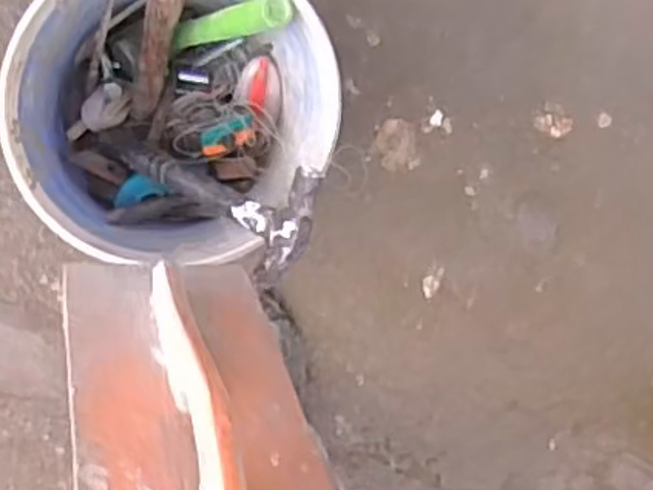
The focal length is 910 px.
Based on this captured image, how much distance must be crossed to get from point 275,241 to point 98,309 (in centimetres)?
16.8

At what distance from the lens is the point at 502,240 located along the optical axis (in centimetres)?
118.5

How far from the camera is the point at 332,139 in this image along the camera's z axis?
0.822m

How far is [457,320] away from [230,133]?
40.4 centimetres

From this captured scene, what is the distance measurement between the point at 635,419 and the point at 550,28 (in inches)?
20.06

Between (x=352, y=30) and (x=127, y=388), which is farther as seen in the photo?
(x=352, y=30)

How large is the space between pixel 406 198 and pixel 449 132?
0.098m

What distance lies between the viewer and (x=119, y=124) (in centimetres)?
98.1

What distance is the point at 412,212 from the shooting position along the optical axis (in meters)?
1.161

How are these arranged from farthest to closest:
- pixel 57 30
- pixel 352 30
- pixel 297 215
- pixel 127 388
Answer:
pixel 352 30 → pixel 57 30 → pixel 297 215 → pixel 127 388

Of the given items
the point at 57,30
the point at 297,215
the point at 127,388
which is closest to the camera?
the point at 127,388

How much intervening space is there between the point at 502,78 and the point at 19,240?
2.069 ft

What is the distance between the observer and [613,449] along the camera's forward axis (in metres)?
1.264

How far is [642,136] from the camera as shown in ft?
3.931

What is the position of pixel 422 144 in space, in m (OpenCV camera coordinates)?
(0.115, -0.125, 1.153)

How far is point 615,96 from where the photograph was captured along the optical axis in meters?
1.186

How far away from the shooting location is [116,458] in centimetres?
56.1

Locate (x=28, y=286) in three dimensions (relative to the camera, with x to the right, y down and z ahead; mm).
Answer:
(-369, 53, 1090)

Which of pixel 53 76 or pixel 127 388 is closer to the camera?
pixel 127 388

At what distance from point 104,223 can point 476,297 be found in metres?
0.510

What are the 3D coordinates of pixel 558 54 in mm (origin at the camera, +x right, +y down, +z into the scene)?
(281, -236, 1170)

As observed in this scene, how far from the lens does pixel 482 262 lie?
3.887 feet

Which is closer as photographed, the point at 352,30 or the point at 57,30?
the point at 57,30
